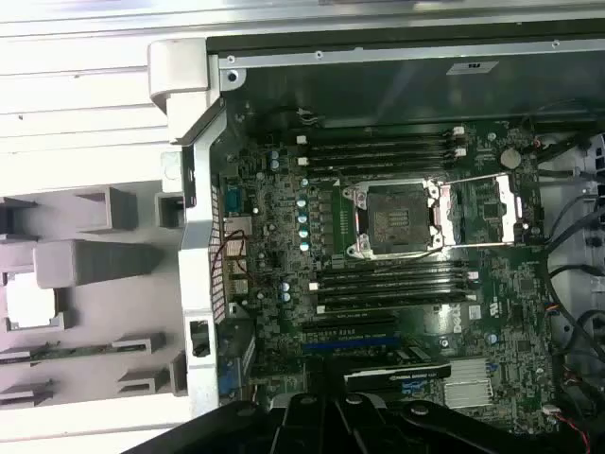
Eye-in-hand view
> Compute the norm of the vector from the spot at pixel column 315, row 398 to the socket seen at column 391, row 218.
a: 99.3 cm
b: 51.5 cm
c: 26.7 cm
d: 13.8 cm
c
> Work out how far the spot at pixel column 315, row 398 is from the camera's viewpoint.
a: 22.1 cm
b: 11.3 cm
b
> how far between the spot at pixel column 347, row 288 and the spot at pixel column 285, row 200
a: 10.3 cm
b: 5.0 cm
a
